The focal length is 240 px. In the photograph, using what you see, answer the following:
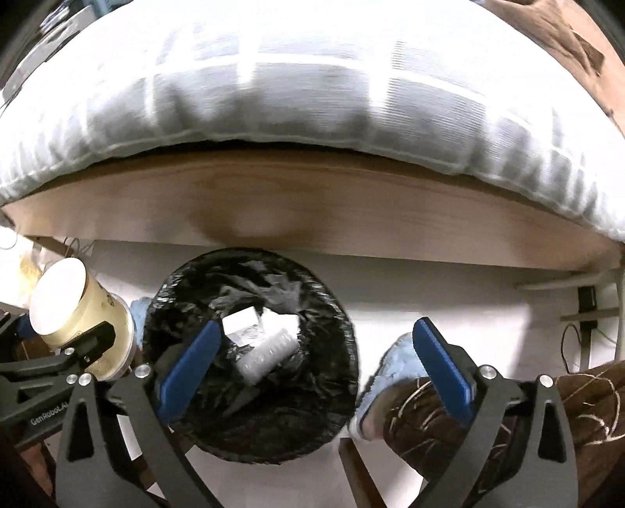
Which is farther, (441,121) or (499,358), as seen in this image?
(499,358)

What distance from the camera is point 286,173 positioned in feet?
0.469

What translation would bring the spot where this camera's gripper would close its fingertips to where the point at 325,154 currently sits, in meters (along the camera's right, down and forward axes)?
(0.003, -0.096, 0.004)

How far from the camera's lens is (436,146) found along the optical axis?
3.34 inches

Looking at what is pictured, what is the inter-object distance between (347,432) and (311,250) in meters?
0.448

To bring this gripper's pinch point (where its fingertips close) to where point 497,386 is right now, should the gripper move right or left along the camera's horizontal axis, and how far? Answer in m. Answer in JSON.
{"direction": "right", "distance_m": 0.058}

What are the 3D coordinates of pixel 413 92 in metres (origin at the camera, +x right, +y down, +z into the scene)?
(0.035, -0.060, 0.069)

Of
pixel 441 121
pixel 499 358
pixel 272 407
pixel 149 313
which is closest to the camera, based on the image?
pixel 441 121

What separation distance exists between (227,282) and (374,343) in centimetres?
33.9

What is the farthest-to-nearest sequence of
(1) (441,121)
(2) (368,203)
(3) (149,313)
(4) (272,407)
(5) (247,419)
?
(4) (272,407)
(5) (247,419)
(3) (149,313)
(2) (368,203)
(1) (441,121)

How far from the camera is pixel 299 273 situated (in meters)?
0.277

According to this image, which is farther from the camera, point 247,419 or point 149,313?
point 247,419

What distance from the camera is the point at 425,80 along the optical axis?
2.56 inches

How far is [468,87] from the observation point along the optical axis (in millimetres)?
64

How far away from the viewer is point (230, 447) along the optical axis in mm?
215

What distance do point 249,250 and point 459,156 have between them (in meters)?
0.245

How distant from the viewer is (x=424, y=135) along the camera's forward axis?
0.081m

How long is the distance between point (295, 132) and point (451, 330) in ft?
1.927

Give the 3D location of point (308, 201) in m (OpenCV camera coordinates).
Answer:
(-0.007, -0.039, 0.175)

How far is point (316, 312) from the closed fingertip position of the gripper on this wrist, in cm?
17.4

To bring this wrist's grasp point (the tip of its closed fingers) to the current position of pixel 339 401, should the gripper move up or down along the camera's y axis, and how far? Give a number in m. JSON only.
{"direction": "down", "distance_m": 0.133}

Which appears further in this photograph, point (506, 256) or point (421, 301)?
point (421, 301)

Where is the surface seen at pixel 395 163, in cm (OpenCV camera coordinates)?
(4.6, -5.5, 13.3)

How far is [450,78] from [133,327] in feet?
0.812

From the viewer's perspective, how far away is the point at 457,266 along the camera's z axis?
0.556 metres

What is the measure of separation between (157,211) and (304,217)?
14.5cm

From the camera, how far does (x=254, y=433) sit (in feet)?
0.856
